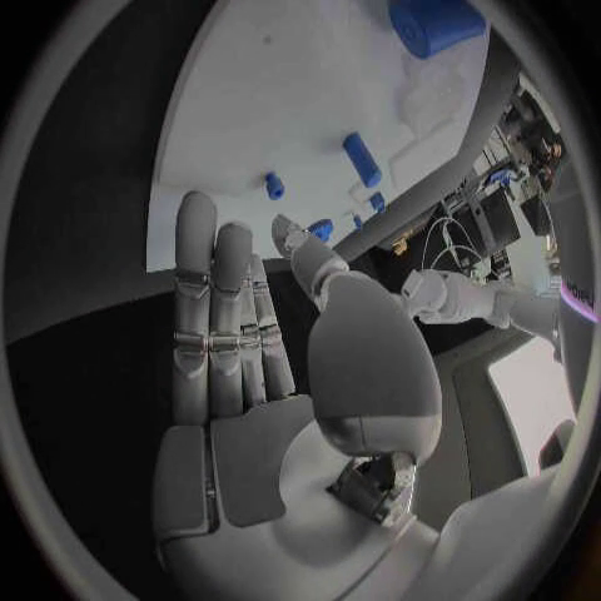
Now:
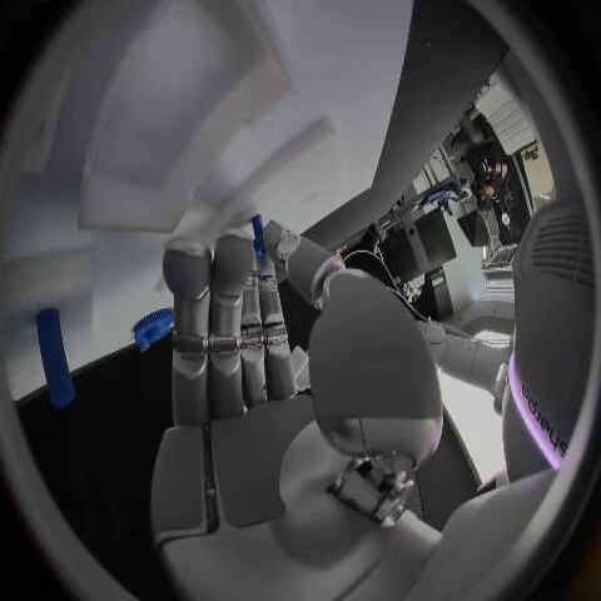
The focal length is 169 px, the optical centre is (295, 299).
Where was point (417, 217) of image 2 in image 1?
[482, 197]
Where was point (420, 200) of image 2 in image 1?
[483, 180]
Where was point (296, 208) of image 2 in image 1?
[425, 160]
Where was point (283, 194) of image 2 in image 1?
[428, 148]
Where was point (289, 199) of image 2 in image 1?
[427, 152]
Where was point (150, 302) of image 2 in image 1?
[337, 202]
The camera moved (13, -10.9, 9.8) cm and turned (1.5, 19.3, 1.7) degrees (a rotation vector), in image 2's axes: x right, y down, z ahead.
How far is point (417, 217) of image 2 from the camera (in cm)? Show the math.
Match in image 1: (482, 197)
Lens distortion: too large to triangulate
Depth ≈ 91.5 cm
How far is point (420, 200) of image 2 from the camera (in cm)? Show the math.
Match in image 1: (483, 180)
Lens distortion: too large to triangulate
Depth ≈ 81.1 cm
